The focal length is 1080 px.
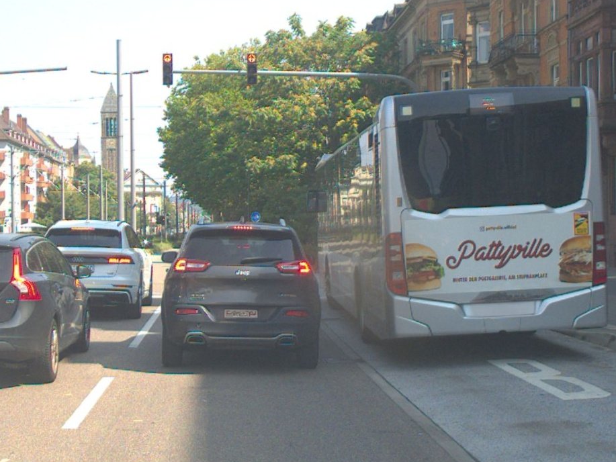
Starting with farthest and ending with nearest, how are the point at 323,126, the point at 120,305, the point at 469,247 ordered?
1. the point at 323,126
2. the point at 120,305
3. the point at 469,247

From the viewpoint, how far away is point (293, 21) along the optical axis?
2984 inches

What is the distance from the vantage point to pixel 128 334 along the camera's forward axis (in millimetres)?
16177

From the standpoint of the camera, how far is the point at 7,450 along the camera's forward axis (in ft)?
24.6

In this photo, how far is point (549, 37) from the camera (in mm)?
43898

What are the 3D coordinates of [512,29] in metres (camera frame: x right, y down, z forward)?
(9.23, -8.70, 49.69)

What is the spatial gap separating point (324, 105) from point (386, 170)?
56128mm

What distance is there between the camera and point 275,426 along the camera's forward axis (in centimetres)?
872

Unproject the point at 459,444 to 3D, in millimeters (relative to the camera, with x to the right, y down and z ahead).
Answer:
(1113, 1509, 8098)

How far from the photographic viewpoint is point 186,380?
37.4 ft

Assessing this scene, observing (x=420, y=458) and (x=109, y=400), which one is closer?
(x=420, y=458)

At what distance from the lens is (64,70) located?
93.8 feet

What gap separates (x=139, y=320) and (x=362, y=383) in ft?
26.0

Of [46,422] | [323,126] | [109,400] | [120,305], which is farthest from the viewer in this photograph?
[323,126]

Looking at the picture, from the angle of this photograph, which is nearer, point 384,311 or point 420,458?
point 420,458

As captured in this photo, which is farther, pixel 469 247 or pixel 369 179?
pixel 369 179

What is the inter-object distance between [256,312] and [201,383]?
3.68 feet

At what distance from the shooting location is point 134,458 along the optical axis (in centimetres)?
742

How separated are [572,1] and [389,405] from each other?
30.0 metres

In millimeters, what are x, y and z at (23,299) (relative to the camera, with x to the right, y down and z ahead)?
(-2688, 621, 10121)

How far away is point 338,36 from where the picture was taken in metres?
73.6

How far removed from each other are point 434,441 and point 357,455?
85cm

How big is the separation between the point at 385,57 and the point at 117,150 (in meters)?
34.2
